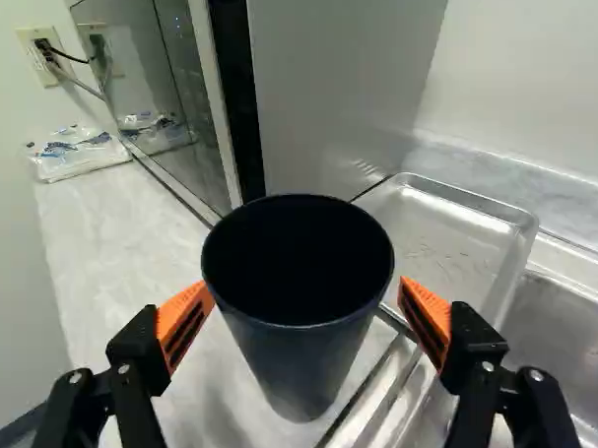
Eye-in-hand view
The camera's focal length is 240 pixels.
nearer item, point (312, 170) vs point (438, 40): point (312, 170)
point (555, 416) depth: 7.6 centimeters
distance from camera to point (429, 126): 44.8 centimeters
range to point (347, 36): 20.2 centimeters
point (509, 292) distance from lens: 23.6 centimeters
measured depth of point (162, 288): 26.9 centimeters
